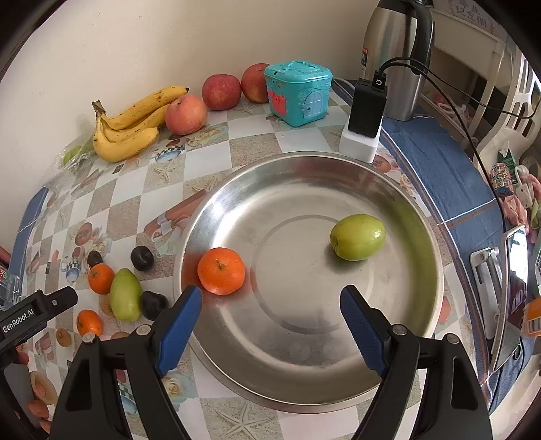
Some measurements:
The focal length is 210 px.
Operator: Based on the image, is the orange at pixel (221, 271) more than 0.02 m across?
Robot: yes
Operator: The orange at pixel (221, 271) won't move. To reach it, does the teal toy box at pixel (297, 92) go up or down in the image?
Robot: down
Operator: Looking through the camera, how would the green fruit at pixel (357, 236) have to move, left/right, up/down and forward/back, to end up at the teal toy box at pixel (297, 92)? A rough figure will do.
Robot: left 0.03 m; up 0.18 m; forward 0.07 m
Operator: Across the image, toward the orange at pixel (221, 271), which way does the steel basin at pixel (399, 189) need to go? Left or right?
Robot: left
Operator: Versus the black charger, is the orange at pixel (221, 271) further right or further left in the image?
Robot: left
